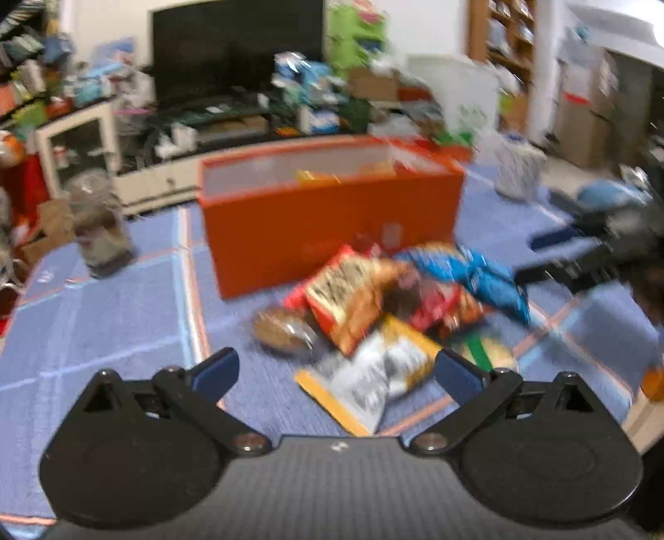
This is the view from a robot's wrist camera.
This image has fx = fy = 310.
- depth check: the surface at 198,413 vs the orange box at 332,224, which is farther
- The orange box at 332,224.
- Which of these is closer to the viewer: the surface at 244,148 or the surface at 488,40?
- The surface at 244,148.
- Is it the surface at 459,47 or the surface at 595,158 that's farther from the camera?
- The surface at 595,158.
- Measure the surface at 595,158 to the orange box at 332,224, straight line.
- 15.1 ft.
- Quick one: depth of the surface at 567,166?
- 9.2 ft.
